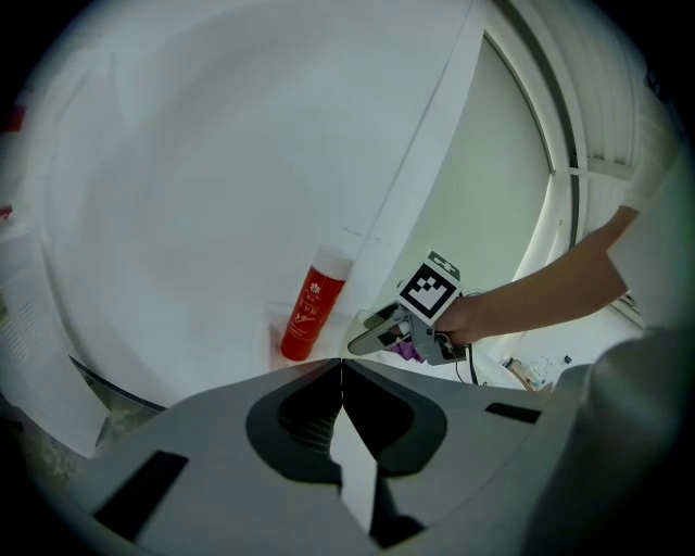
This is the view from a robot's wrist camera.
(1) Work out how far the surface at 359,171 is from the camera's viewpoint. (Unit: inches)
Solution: 10.7 in.
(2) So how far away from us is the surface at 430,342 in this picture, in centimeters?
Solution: 20.4 cm.
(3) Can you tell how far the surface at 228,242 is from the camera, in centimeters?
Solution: 25.7 cm.
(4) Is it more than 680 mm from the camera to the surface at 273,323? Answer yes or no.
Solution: No.
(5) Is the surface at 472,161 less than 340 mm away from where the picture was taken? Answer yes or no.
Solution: No.
